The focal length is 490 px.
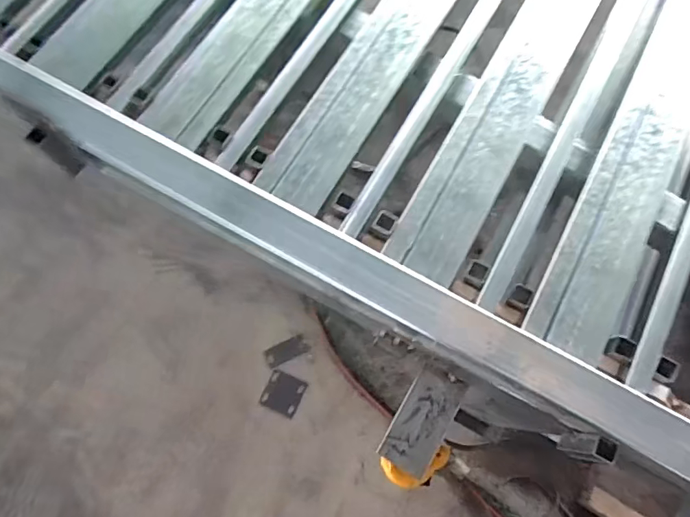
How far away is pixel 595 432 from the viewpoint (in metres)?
0.455

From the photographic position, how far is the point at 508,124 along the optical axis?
0.565 m

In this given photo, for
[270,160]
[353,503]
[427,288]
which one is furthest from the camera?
[353,503]

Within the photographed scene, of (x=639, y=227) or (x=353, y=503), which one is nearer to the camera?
(x=639, y=227)

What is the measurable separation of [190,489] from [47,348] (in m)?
0.554

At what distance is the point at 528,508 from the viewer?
1.185 meters

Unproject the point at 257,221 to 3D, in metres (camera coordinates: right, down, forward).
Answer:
(-0.093, -0.040, 0.519)

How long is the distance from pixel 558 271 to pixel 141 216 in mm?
1240

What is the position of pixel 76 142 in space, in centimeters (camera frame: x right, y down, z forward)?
(-29.1, -12.6, 53.6)

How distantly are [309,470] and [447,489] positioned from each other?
0.358 meters

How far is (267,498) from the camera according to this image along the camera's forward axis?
1236 mm

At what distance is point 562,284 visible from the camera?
1.649ft

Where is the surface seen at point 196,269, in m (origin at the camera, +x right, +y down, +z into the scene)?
(-0.418, 0.030, 1.389)

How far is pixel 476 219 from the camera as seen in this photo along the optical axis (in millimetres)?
525

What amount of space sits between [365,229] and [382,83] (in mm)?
188

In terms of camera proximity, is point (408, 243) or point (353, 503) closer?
point (408, 243)

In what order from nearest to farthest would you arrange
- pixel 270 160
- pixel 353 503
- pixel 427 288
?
pixel 427 288
pixel 270 160
pixel 353 503

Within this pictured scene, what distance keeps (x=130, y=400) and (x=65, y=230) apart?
527 millimetres

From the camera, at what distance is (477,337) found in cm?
46.9

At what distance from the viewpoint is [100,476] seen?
1267mm

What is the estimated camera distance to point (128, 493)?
125.9cm

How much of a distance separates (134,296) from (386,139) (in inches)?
42.45

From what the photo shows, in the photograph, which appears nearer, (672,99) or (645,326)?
(645,326)
